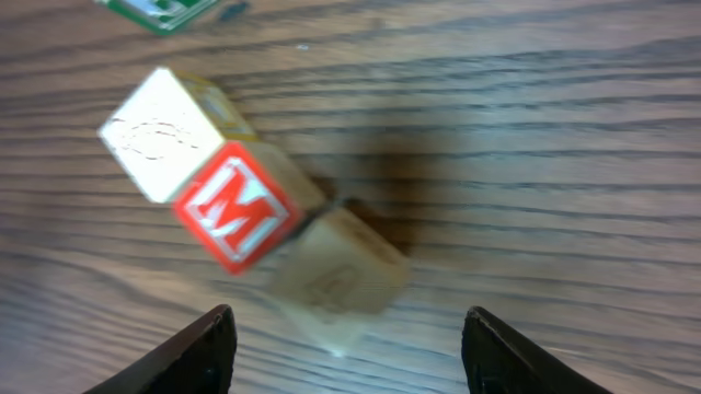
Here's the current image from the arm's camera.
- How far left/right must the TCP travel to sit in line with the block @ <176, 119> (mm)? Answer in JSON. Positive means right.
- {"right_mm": -50}
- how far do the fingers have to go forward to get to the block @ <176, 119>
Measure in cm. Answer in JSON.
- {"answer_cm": 3.1}
